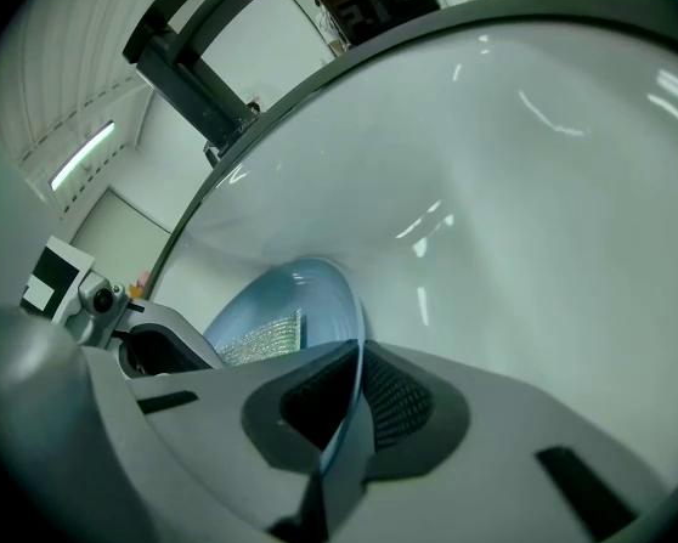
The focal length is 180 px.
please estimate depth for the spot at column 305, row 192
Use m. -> 0.145 meters
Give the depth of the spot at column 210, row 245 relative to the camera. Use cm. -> 24.0 centimeters
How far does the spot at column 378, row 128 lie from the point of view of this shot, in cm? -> 9.5 centimeters
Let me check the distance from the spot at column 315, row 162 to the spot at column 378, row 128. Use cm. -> 5.3 centimeters
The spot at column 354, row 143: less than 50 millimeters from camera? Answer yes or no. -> No
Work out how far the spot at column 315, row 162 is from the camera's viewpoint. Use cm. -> 12.4 centimeters
